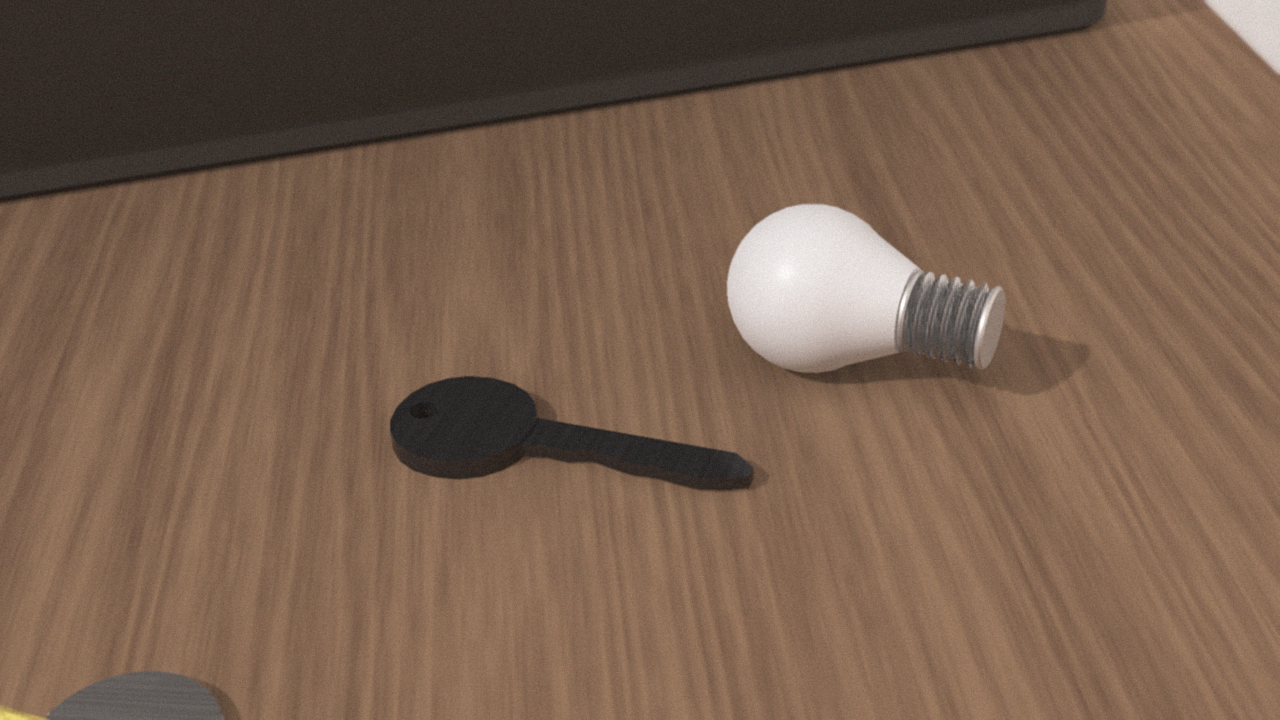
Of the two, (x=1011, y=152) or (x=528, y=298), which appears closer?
(x=528, y=298)

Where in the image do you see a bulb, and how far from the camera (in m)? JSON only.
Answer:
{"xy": [851, 297], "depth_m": 0.221}

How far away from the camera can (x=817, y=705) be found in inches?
7.16

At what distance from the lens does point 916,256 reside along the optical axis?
263 mm

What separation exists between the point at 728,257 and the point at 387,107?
0.075 m

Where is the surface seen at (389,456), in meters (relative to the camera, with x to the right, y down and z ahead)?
(-0.034, 0.013, 0.223)

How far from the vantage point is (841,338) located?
0.223 m

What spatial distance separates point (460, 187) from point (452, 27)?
28mm

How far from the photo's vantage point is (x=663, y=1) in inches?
11.70

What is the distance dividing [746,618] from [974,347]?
0.052m

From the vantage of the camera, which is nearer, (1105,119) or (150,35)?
(150,35)

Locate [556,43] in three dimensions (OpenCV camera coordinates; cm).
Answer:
(-1.5, -5.7, 29.8)

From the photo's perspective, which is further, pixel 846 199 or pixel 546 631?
pixel 846 199

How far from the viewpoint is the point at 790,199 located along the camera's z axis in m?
0.280

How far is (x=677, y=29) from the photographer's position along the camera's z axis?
0.995 ft

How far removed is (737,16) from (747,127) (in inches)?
0.83

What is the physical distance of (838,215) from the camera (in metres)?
0.227

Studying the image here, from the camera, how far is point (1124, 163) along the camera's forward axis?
287 mm
